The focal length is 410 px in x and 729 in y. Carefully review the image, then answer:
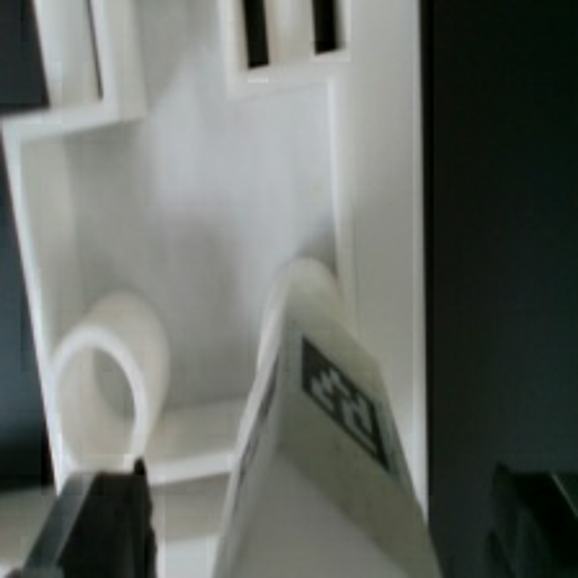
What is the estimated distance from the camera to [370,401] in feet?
0.338

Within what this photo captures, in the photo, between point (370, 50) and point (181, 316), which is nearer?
point (370, 50)

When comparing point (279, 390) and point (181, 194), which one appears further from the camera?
point (181, 194)

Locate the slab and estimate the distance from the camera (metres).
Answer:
(207, 233), 0.152 metres

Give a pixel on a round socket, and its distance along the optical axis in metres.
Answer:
(104, 383), 0.159 metres

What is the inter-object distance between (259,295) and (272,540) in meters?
0.094

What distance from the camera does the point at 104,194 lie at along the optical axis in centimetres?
15.0

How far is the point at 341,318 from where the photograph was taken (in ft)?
0.427

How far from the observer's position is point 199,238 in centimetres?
15.2

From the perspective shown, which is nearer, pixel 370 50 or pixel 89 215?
pixel 370 50

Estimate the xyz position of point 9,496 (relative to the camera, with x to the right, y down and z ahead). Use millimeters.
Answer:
(-113, 47, 161)

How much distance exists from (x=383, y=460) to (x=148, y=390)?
0.084m

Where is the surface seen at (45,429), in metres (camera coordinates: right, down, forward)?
(-0.099, 0.033, 0.163)

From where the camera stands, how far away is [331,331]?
0.387 feet

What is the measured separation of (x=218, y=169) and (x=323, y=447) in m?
0.092

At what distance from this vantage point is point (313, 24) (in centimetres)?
13.0

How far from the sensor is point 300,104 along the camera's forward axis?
0.145m

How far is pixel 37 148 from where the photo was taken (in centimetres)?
13.2

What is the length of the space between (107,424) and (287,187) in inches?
3.35
